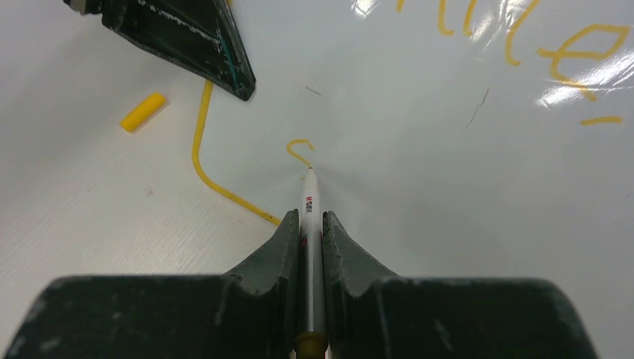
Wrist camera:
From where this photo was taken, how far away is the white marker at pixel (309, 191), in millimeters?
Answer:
177 mm
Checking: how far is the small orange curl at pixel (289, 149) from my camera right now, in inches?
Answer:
8.7 in
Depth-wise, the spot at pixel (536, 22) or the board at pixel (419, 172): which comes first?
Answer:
the spot at pixel (536, 22)
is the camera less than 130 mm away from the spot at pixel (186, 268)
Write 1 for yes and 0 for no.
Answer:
0
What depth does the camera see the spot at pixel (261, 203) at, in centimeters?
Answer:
24.8 cm
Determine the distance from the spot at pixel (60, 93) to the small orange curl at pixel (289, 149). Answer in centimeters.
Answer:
21.7 cm
